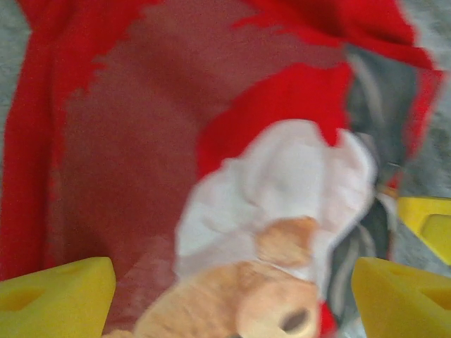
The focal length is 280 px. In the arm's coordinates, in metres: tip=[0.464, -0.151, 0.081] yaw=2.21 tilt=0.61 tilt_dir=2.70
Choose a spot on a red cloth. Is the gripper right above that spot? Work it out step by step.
Red cloth: pixel (74, 31)
Going straight down, the gripper lands at: (212, 255)
Offset right in the picture: about -0.039 m
Offset up in the picture: about 0.078 m
Picture right, in the arm's axes = (cos(yaw), sin(yaw)) = (cos(2.21), sin(2.21)) = (-0.597, 0.803)
Picture up, in the arm's axes = (-sin(yaw), cos(yaw)) = (-0.803, -0.597)
Move = offset right * picture right + offset up * picture up = -0.039 * (-0.597, 0.803) + 0.078 * (-0.803, -0.597) = (-0.039, -0.078) m
Goal = tip + move = (0.464, -0.151) + (-0.039, -0.078) = (0.425, -0.229) m
Distance to move = sqrt((-0.039)^2 + (-0.078)^2) = 0.087 m
Lined up (within 0.02 m)? 0.087 >= 0.02, so no
